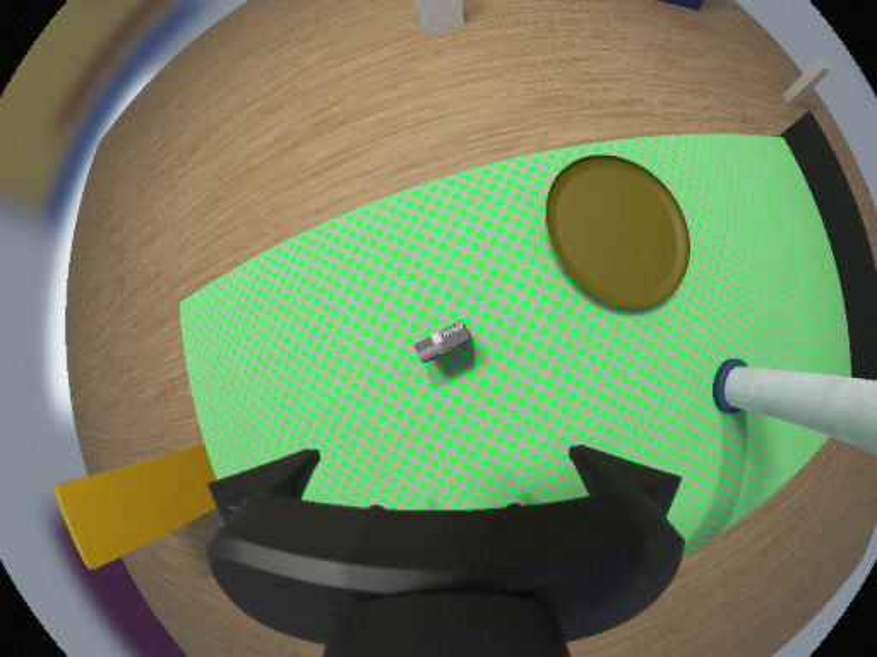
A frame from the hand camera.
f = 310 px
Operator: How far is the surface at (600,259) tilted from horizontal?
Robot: 0 degrees.
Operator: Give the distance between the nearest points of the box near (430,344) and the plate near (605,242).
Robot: 6 inches.
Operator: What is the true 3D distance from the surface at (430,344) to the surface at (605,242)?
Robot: 11 inches.
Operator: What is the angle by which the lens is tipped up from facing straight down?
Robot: 9 degrees.
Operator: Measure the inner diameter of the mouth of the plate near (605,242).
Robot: 9 inches.
